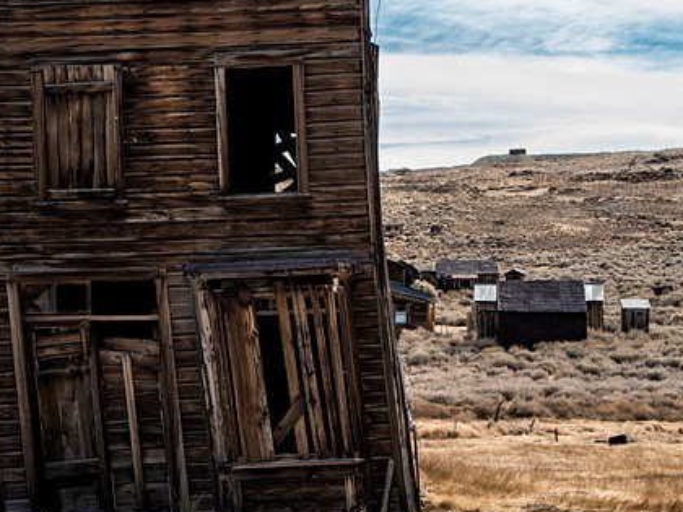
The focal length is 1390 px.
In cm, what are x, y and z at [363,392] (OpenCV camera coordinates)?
(24, 154, 1579)

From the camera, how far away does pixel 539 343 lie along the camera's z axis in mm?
47252

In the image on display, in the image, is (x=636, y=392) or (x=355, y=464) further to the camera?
(x=636, y=392)

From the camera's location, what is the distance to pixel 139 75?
623 inches

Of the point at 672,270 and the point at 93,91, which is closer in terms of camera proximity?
the point at 93,91

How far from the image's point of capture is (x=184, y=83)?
15.8 meters

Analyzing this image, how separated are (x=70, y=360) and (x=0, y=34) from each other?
389cm

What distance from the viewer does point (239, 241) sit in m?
15.8

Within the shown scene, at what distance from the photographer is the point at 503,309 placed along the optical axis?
4832cm

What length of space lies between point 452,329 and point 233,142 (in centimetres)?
3660

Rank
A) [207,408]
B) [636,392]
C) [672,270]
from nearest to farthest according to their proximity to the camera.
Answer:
1. [207,408]
2. [636,392]
3. [672,270]

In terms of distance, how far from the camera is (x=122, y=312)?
17.5m

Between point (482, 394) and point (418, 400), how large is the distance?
218cm

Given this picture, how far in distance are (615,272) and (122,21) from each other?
186 ft

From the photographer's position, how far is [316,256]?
15664mm

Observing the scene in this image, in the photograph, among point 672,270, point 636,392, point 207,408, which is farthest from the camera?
point 672,270

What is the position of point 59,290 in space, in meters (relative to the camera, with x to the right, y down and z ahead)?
(-3.57, 0.43, 17.44)

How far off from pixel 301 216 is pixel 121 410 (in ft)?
10.2

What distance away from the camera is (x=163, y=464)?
16019mm

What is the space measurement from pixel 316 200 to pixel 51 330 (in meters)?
3.51

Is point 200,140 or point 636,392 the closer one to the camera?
point 200,140

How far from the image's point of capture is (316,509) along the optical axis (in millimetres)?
15677

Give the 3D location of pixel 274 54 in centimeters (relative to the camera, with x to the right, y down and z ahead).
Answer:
(-77, -229, 1567)
